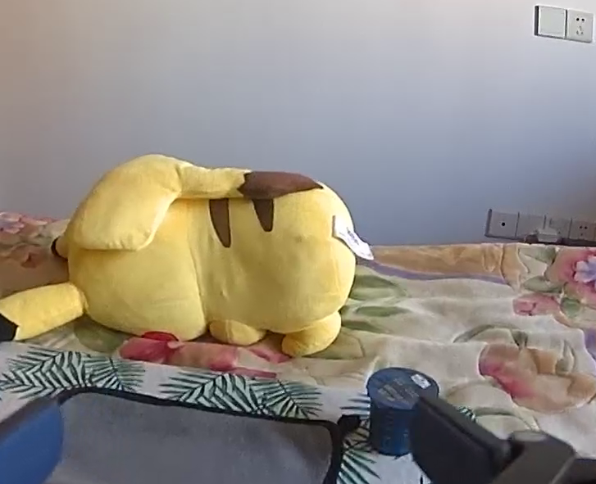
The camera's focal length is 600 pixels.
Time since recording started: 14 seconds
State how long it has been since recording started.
14 seconds

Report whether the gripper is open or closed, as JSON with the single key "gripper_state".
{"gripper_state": "open"}

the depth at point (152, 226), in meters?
Around 0.738 meters.

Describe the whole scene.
A large yellow plush toy with brown markings and a lightning-shaped tail lies on its side on a bed with a floral cover. In front of it are a leaf-patterned cloth, a grey mat with dark edging and a blue cylindrical container, with parts of a gripper at the bottom corners. Behind the bed is a plain pale wall with electrical sockets on the right.

